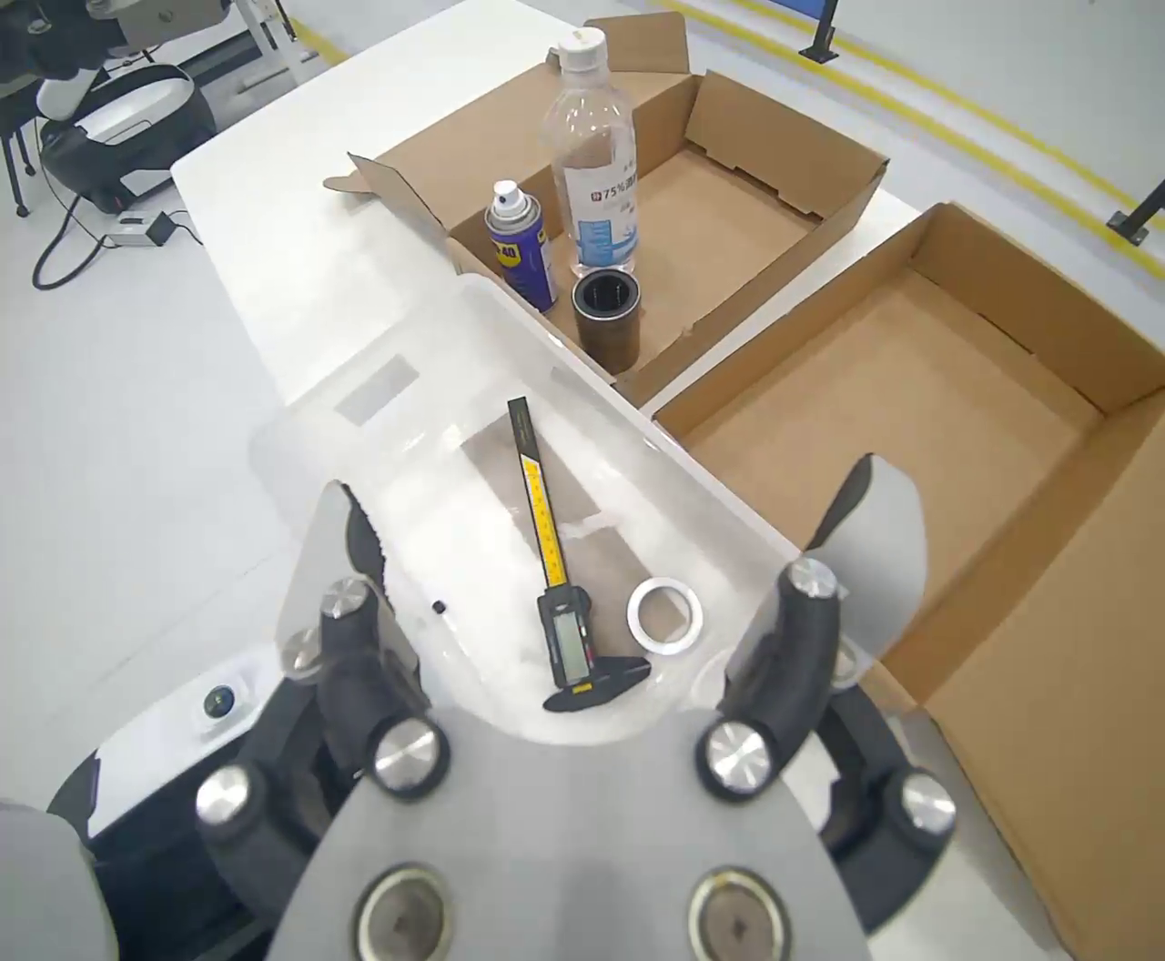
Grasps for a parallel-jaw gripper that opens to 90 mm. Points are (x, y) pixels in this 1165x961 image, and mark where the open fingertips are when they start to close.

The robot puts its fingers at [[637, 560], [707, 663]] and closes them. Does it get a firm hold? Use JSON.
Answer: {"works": true}

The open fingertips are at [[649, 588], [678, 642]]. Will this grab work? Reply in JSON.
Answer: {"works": false, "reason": "too_narrow"}

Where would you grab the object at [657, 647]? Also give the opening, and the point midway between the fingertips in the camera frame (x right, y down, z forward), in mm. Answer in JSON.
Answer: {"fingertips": [[637, 568], [692, 664]], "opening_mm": 71, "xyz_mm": [56, 104, 296]}

